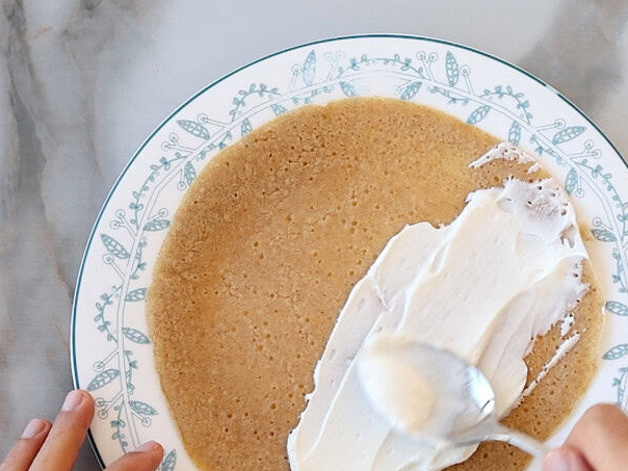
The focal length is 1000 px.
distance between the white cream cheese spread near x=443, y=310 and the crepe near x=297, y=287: 6.4 cm.
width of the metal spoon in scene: 3.7 cm.
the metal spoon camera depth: 40.8 cm.
